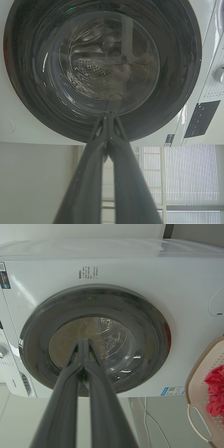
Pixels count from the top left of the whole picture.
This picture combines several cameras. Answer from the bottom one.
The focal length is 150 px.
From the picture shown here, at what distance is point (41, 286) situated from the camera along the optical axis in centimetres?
37.1

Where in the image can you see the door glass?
[115, 337]

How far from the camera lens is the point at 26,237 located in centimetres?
73.0

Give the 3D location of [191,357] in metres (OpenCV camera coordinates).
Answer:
(0.290, 0.077, 0.640)

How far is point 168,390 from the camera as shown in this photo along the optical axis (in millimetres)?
768

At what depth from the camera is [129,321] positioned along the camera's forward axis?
45.4cm

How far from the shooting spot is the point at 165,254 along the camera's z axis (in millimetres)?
430

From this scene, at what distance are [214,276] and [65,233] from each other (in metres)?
0.714

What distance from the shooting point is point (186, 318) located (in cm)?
52.1

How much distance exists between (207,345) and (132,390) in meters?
0.340

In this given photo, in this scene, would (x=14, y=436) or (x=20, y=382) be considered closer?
(x=20, y=382)

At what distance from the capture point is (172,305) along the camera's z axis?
0.481 metres

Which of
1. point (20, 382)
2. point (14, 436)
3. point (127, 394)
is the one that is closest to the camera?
point (20, 382)

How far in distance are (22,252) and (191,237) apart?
0.745 metres

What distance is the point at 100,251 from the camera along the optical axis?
434 mm

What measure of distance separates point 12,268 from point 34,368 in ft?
1.075

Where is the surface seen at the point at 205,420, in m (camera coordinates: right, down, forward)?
(0.290, 0.264, 0.544)

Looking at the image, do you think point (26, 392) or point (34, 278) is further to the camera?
point (26, 392)
